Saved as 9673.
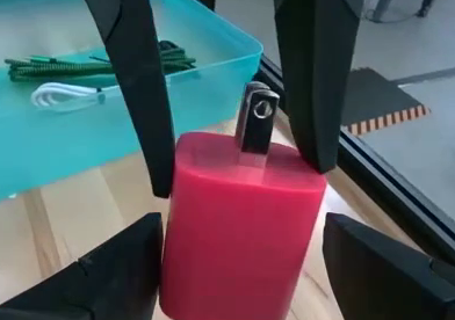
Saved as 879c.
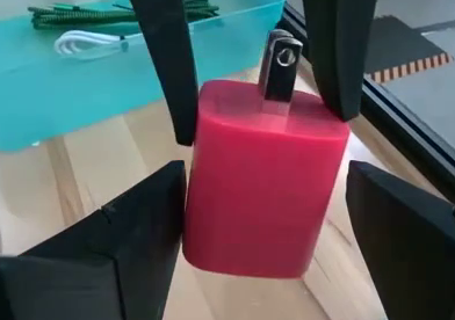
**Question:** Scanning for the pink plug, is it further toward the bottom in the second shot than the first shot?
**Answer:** no

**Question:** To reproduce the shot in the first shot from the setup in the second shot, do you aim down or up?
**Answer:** up

